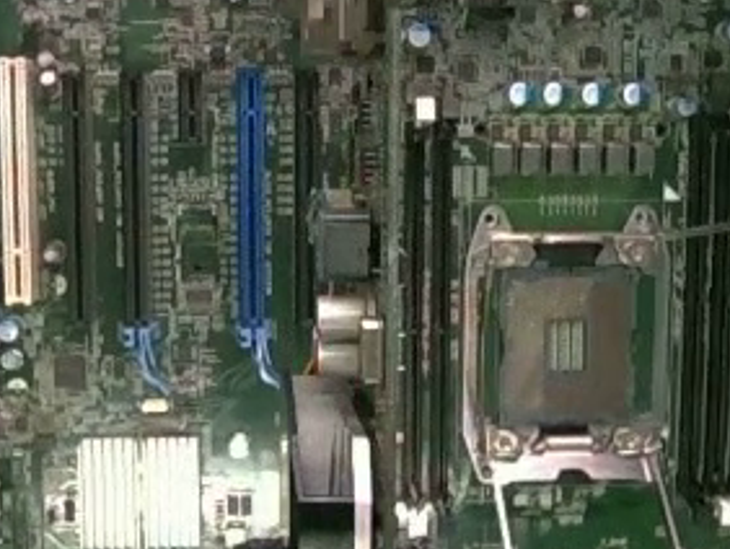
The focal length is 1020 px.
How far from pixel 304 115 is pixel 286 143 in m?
0.013

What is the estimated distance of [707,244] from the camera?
38.4cm

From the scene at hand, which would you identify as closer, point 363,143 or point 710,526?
point 363,143

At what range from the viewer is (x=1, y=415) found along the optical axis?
36.6 centimetres

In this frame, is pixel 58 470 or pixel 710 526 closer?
pixel 58 470

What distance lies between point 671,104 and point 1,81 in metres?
0.239

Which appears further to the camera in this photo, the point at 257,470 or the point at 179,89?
the point at 257,470

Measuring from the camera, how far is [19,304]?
14.15 inches

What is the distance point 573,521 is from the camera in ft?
1.289

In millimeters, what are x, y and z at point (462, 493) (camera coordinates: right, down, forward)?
(36, 82, 387)

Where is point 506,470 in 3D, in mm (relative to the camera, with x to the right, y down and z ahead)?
(51, 71, 378)

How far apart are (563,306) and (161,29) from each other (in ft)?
0.581

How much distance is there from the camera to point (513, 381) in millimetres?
383

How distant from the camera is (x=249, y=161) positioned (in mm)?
358

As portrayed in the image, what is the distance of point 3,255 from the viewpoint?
347 millimetres

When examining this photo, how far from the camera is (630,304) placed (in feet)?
1.262

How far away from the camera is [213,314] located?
1.216 ft

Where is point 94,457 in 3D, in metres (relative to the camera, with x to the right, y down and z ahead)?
(-0.100, 0.067, 0.369)

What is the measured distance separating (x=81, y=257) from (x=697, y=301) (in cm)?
22.7

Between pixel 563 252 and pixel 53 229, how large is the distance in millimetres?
185

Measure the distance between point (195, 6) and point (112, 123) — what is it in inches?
2.01
